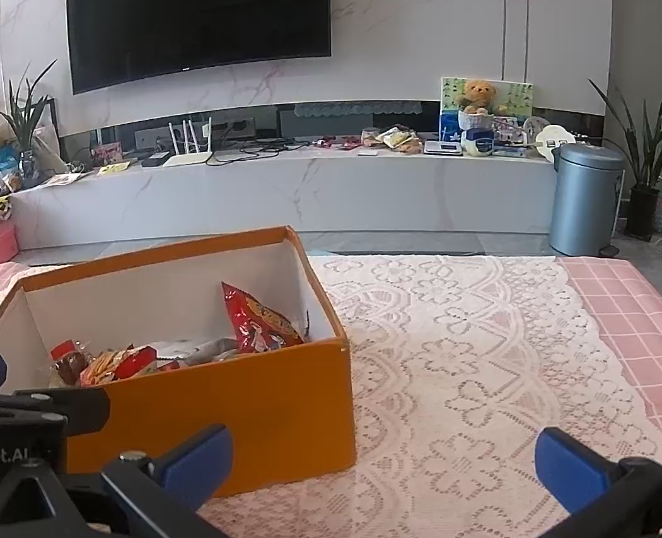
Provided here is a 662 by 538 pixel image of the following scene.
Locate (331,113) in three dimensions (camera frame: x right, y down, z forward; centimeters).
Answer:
(-0.7, -65.8, 192.2)

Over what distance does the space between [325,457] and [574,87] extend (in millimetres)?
1953

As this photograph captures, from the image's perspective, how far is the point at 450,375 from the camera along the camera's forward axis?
40.9 centimetres

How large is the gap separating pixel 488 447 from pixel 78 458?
0.963ft

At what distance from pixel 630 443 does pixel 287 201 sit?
1.61 metres

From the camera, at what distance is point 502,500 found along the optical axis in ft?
0.91

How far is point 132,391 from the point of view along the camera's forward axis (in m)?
0.25

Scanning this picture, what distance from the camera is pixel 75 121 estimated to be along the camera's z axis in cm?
197.6

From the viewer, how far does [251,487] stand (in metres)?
0.30

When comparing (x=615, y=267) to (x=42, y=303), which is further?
(x=615, y=267)

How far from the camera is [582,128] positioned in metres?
1.78

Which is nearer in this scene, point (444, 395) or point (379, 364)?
point (444, 395)

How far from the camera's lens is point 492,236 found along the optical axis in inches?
67.96

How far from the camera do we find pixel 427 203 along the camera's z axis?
1.75 metres

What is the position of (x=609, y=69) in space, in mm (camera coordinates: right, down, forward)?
(1163, -904, 1656)

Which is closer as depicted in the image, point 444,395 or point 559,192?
point 444,395

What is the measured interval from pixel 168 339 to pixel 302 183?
53.69 inches

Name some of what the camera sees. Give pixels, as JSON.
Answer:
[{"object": "lace tablecloth", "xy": [488, 398]}]
